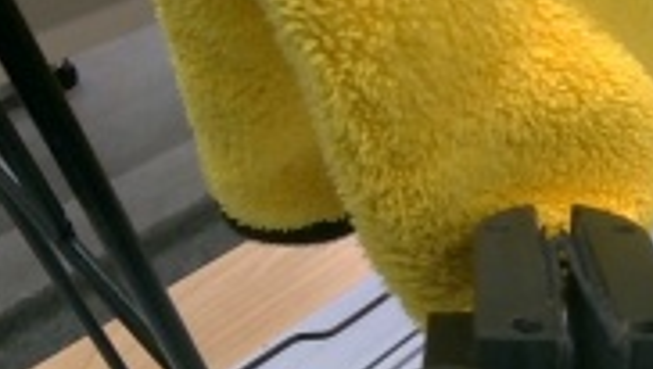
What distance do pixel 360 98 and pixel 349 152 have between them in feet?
0.048

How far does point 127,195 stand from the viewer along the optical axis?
1.597 m

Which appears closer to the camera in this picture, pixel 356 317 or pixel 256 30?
pixel 256 30

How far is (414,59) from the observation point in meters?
0.110

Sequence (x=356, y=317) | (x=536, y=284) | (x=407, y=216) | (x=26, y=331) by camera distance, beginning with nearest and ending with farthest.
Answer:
(x=536, y=284), (x=407, y=216), (x=356, y=317), (x=26, y=331)

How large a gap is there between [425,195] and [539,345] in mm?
36

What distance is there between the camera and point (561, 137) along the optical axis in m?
0.106

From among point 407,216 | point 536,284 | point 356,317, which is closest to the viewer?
point 536,284

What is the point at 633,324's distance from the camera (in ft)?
0.244

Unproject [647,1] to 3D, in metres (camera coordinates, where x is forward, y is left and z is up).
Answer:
(0.134, -0.057, 0.033)

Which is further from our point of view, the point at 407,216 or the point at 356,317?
the point at 356,317

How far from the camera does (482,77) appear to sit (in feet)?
0.326

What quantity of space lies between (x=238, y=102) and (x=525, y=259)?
0.058 m

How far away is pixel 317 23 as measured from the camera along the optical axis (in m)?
0.111

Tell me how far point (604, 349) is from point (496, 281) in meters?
0.015

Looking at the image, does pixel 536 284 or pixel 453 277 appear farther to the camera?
pixel 453 277

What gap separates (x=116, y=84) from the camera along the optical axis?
1.956 meters

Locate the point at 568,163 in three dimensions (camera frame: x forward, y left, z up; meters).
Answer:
(0.108, -0.035, 0.003)

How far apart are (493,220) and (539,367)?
3.4 cm

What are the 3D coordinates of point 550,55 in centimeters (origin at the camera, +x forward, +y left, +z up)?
(10.2, -3.0, 1.7)

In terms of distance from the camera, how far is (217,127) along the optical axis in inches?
5.23

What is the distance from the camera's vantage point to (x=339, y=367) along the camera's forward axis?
0.366 m
